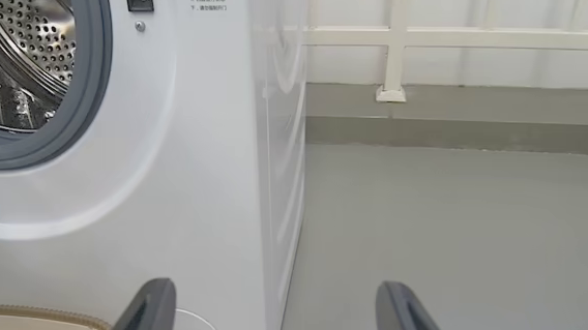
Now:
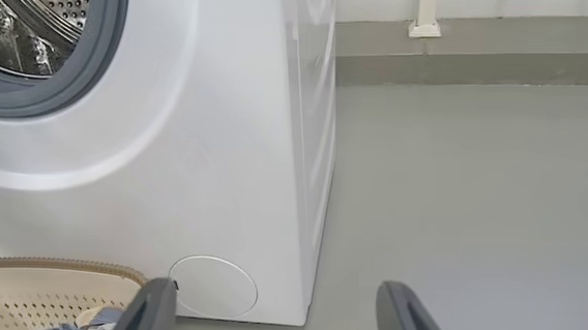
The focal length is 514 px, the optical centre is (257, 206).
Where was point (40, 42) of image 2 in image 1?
[22, 92]
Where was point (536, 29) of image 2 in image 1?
[494, 98]
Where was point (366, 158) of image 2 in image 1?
[333, 214]
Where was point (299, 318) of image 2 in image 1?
out of view
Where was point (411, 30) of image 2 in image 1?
[378, 94]
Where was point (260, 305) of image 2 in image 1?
out of view
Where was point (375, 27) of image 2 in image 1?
[344, 89]
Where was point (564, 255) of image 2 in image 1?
[516, 314]
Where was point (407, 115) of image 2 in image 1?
[373, 173]
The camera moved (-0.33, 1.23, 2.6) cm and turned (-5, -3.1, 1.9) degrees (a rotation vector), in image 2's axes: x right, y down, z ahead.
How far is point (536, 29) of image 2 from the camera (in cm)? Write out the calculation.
Match in image 1: (494, 98)
Lens distortion: small
Without the rotation = (494, 98) rotated by (5, 3.1, -1.9) degrees = (530, 38)
Parallax in y = 38 - 29 = 9 px, too small to triangulate
Depth ≈ 109.7 cm
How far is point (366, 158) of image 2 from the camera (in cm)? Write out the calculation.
Match in image 1: (333, 214)
Lens distortion: small
Without the rotation = (333, 214) rotated by (5, 3.1, -1.9) degrees = (361, 166)
Parallax in y = 166 - 158 = 8 px, too small to triangulate
Depth ≈ 90.7 cm
